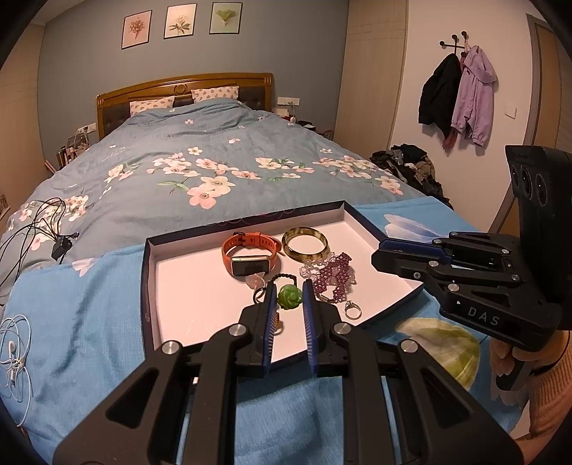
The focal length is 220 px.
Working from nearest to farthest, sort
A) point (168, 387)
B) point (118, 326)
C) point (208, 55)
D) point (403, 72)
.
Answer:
1. point (168, 387)
2. point (118, 326)
3. point (403, 72)
4. point (208, 55)

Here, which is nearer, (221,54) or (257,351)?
(257,351)

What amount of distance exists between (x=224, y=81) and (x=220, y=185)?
178.3 cm

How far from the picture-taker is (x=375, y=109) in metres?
1.82

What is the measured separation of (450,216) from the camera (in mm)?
420

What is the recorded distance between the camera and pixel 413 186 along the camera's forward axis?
137.9cm

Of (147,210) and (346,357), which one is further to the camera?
(147,210)

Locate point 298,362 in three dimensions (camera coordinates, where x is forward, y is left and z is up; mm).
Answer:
(169, -9, -116)

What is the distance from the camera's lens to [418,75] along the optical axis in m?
1.24

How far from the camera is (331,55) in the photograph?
6.214ft

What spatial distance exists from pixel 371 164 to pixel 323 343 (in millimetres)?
974

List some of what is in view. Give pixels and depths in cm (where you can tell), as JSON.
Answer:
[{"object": "purple bead bracelet", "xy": [334, 275]}, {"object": "orange smartwatch", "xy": [250, 252]}, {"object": "floral duvet", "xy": [200, 172], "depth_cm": 58.9}, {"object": "shallow dark-rimmed tray", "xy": [186, 286], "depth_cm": 22.3}, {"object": "silver ring", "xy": [352, 312]}, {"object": "green rose pendant", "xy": [289, 297], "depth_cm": 12.1}]

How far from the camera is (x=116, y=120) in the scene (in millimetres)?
1396

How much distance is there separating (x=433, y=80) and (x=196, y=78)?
6.614 ft

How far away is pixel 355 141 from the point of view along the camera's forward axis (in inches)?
87.42

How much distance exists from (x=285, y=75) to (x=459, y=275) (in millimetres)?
2469

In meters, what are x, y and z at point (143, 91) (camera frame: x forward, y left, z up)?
(1.395, 1.331, 1.288)

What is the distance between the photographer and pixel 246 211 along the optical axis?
48.2 centimetres
